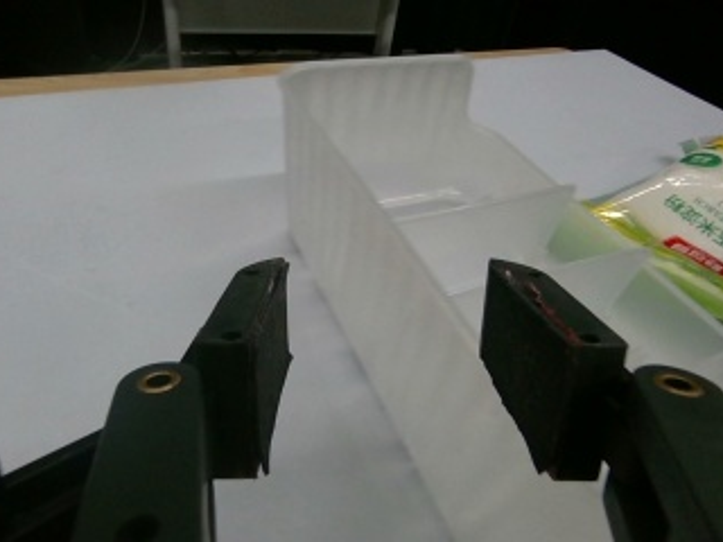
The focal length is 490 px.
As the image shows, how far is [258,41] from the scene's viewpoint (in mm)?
1844

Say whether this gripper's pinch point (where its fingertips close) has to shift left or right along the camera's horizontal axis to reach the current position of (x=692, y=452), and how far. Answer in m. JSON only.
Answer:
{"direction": "right", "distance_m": 0.034}

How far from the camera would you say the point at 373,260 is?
0.601ft

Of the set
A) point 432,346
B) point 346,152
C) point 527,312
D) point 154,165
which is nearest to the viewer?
point 527,312

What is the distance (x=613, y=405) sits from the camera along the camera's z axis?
0.241 ft

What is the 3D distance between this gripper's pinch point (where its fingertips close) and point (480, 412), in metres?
0.051

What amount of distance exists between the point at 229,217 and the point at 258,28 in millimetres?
1582

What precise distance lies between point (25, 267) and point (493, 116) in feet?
1.243

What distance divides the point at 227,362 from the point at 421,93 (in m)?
0.245

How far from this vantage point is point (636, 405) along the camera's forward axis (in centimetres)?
6.9

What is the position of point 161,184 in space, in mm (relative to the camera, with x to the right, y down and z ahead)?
(-126, -55, 302)

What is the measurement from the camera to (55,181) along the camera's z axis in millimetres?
288

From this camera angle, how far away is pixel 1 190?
0.275 meters

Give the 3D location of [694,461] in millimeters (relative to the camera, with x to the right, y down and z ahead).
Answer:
(38, 22, 57)

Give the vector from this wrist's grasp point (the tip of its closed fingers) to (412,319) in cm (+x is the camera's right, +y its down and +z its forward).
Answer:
(1.3, 0.9, 5.3)

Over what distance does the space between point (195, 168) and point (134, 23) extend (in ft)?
5.093

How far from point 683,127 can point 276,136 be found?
1.320 ft

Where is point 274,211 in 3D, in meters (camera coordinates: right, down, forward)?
(-0.054, -0.037, 0.302)

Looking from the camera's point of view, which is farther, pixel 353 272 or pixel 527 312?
pixel 353 272

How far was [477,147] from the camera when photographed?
307mm

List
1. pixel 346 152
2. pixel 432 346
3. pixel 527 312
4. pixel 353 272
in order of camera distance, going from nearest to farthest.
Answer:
pixel 527 312 < pixel 432 346 < pixel 353 272 < pixel 346 152

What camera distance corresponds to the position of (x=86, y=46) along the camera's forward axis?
1438 millimetres

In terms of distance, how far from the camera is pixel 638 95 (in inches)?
21.00

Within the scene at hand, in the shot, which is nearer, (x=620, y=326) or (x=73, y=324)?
(x=73, y=324)

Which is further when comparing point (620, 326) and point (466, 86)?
point (466, 86)

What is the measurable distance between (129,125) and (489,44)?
1.455m

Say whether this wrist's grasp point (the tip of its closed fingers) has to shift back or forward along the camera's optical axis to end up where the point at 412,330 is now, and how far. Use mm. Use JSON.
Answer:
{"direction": "forward", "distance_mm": 55}
